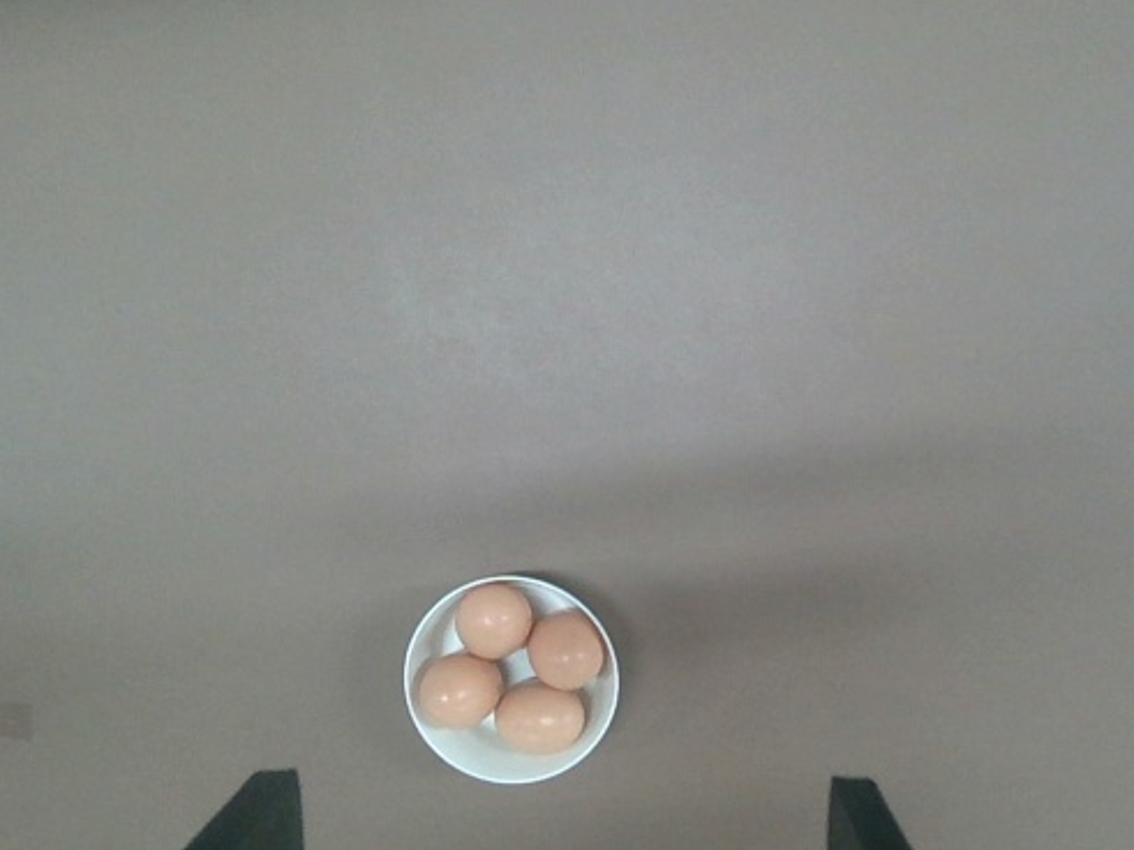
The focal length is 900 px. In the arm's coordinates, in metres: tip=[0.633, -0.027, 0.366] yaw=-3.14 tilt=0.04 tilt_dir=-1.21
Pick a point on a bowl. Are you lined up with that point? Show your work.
Bowl: at (511, 680)
Spot straight below the gripper: (618, 525)
Error right in the picture: about -0.063 m
Error up in the picture: about -0.088 m
Picture right, in the arm's axes = (cos(yaw), sin(yaw)) = (cos(-3.14), sin(-3.14)) = (-1.000, -0.002)
Picture up, in the arm's axes = (-sin(yaw), cos(yaw)) = (0.002, -1.000)
Move = error right * picture right + error up * picture up = -0.063 * (-1.000, -0.002) + (-0.088) * (0.002, -1.000) = (0.063, 0.088) m
New position = tip + move = (0.633, -0.027) + (0.063, 0.088) = (0.696, 0.061) m
Distance to move = sqrt(0.063^2 + 0.088^2) = 0.108 m
Lined up (within 0.02 m)? 0.108 >= 0.02, so no
